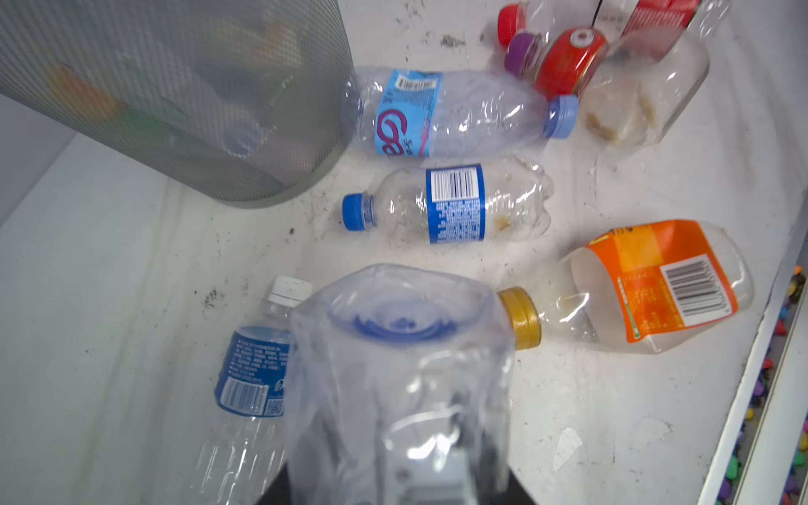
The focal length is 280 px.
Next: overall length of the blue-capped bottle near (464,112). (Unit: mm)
200 mm
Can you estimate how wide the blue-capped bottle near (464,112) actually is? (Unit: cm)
7.3 cm
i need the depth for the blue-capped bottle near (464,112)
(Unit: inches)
9.1 in
